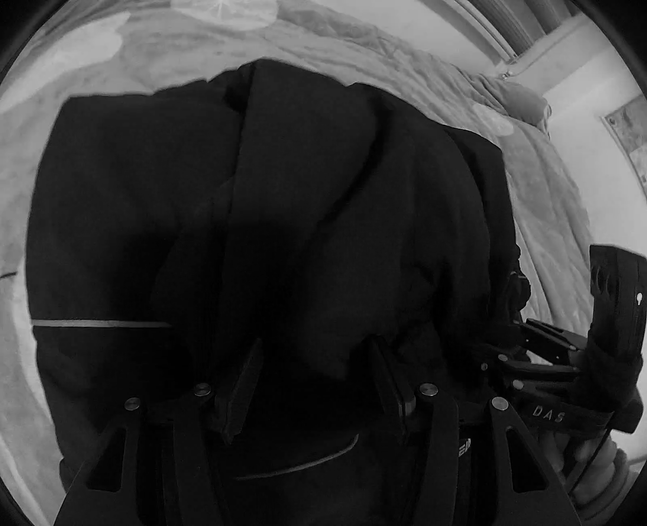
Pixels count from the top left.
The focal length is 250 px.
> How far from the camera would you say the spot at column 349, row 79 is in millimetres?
277 millimeters
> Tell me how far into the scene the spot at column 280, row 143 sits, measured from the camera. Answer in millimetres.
100 millimeters
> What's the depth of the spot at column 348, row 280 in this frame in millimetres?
106 millimeters
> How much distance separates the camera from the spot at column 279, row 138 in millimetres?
100 millimeters
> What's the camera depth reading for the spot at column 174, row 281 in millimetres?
96 millimeters
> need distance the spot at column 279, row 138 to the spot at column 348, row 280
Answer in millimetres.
71 millimeters
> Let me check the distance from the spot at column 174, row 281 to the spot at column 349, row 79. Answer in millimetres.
352 millimeters
